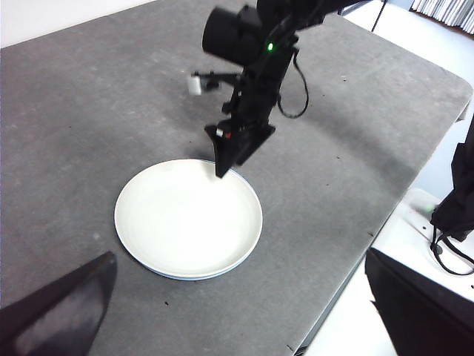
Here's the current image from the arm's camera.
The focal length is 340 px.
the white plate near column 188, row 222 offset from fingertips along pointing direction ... 332 mm
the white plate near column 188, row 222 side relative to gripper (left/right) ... Left
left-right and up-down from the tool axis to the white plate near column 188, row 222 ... Left: 80 mm; down: 162 mm
